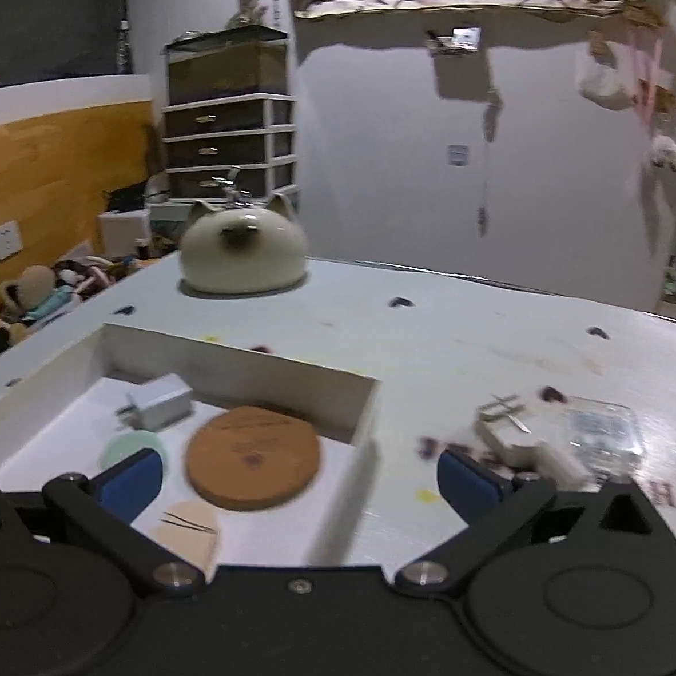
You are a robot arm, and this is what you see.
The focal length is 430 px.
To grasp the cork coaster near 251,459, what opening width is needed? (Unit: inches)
3.7 in
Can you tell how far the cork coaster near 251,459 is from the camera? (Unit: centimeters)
28.4 cm
